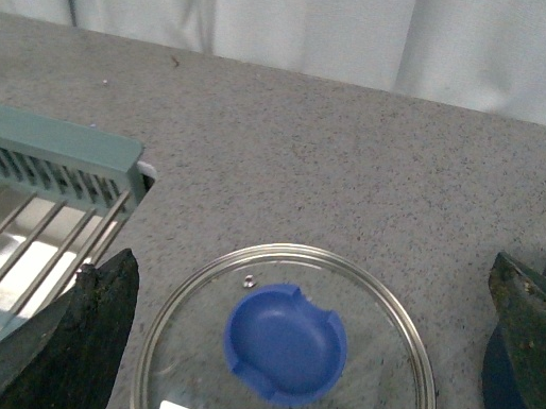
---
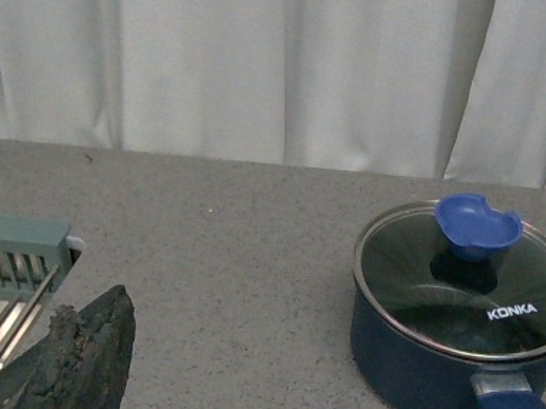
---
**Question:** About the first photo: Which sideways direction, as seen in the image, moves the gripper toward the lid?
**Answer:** left

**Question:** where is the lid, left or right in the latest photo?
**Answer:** right

